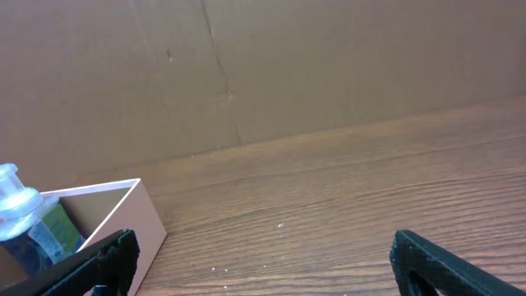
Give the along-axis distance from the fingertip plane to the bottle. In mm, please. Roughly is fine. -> The bottle is 184 mm ahead.
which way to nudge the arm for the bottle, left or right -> Hmm, left.
